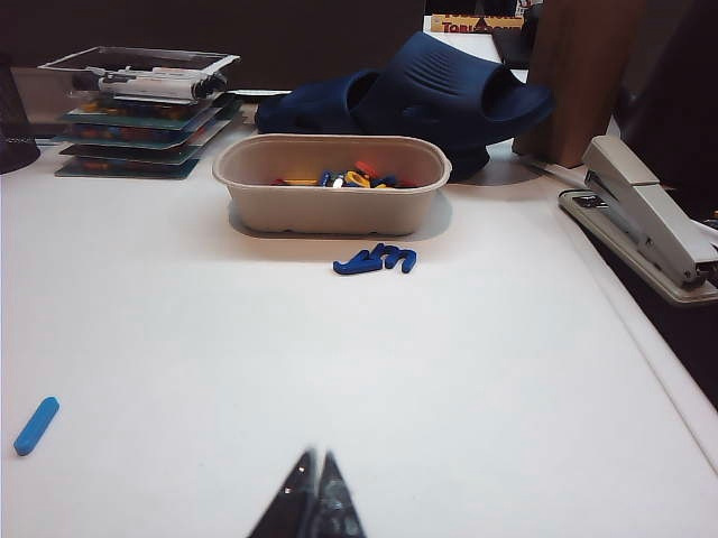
The white table at (x=471, y=382) has a depth from the camera of 29 cm.
Looking through the camera, the point at (x=441, y=128) is about 47 cm away.
The stapler at (x=650, y=220) has a depth from the camera of 36 cm.
The dark blue slipper at (x=426, y=92) lies at roughly 47 cm from the camera.
The straight light blue letter at (x=36, y=424) is at a depth of 25 cm.
